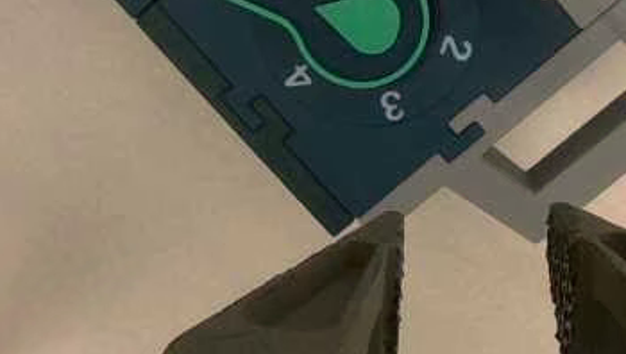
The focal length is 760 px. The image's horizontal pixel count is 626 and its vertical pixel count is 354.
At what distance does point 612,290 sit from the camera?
0.101 metres

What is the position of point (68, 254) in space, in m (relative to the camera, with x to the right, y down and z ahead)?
(-0.113, 0.036, 0.391)

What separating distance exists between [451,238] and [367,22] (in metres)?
0.156

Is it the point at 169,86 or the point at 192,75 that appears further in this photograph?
the point at 169,86

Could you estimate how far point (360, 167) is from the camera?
262 millimetres

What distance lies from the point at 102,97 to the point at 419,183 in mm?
173

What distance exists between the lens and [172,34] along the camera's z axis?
0.261m

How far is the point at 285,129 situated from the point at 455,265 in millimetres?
134

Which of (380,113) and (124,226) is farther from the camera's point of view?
(124,226)

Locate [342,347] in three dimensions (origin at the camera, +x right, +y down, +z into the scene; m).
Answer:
(0.004, 0.018, 0.084)

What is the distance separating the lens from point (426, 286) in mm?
363

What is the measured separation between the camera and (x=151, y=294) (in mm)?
389

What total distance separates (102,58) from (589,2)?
223 mm

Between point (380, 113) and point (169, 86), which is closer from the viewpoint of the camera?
point (380, 113)

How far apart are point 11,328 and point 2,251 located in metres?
0.040

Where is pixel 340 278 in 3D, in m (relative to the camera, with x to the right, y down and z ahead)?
(0.004, 0.013, 0.105)

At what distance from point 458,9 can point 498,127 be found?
4.2 cm

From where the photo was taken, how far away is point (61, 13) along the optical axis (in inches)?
14.10

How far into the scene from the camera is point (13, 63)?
0.369 m

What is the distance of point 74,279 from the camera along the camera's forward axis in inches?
15.50

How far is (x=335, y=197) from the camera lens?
0.267m
